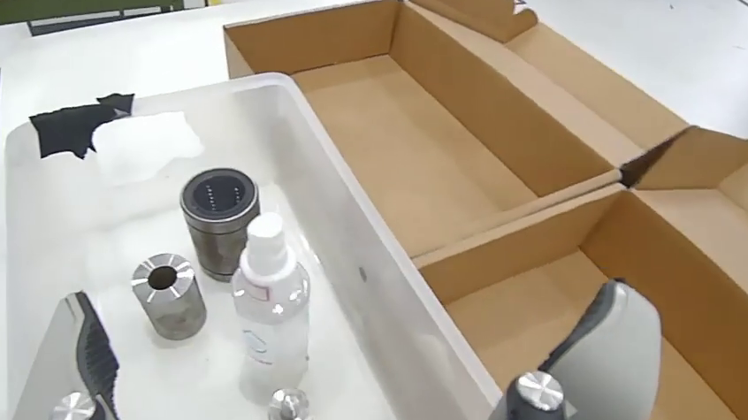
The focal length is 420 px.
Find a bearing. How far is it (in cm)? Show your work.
Position in the image: (224, 232)
Edges: (198, 255), (234, 169)
Apparent size = √((234 - 198)² + (255 - 169)²) = 93 px
True size ≈ 6.3 cm
Depth = focal length × true size / apparent size = 420 × 6.3 / 93 = 28.5 cm
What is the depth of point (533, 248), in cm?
30.6
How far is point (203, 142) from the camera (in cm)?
32.3
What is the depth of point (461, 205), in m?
0.372
